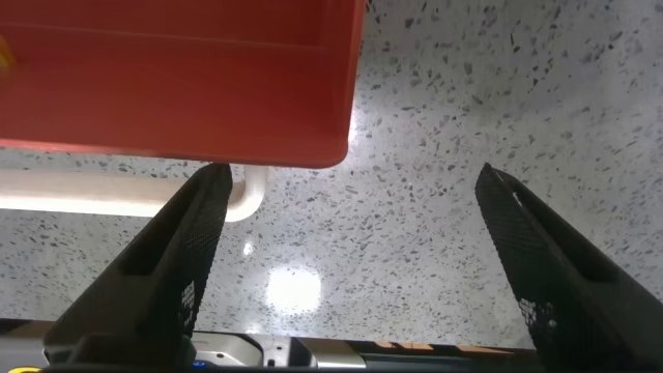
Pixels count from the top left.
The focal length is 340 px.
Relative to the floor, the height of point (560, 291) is eight centimetres.
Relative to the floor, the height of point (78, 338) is ten centimetres.
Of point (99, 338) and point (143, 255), point (99, 338) is higher.
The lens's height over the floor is thirteen centimetres.
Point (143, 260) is eight centimetres above the floor.
